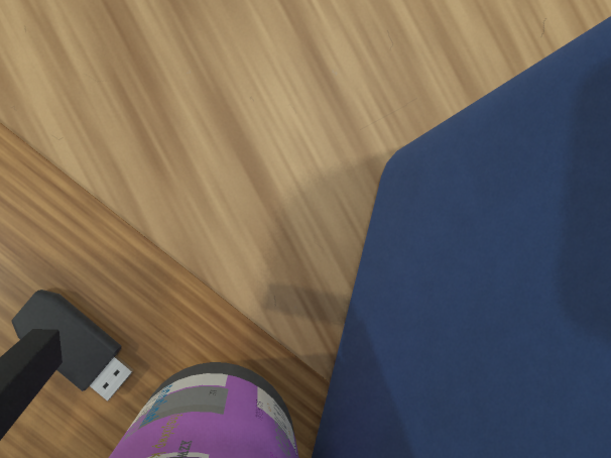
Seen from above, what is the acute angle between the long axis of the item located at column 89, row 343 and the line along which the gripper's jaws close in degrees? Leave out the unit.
39
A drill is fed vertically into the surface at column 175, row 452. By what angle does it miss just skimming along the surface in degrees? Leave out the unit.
1
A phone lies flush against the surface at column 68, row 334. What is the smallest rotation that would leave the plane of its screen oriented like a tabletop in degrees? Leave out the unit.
0
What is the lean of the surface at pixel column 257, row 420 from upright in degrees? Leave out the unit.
0
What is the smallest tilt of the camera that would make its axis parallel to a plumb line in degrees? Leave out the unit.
6
